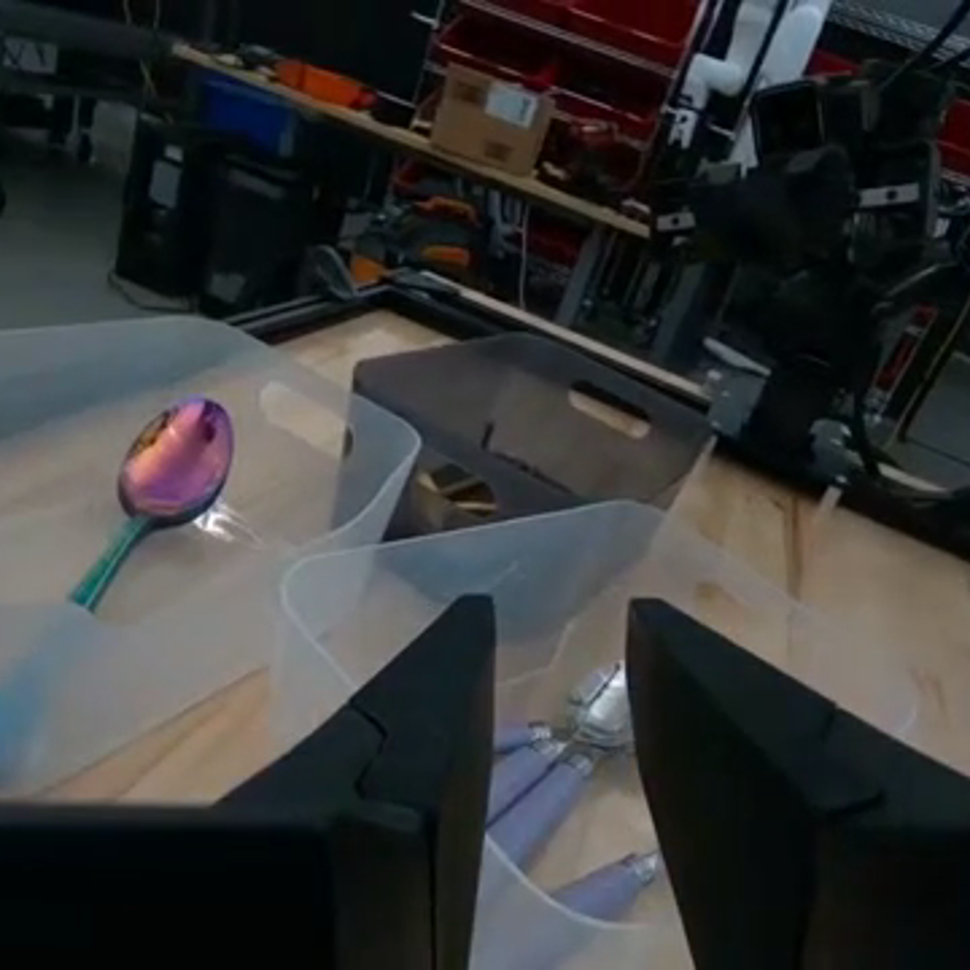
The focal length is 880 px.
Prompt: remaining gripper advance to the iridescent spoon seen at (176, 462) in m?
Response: 0.260 metres

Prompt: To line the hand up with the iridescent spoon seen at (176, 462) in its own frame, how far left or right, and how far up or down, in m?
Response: left 0.147 metres, down 0.060 metres

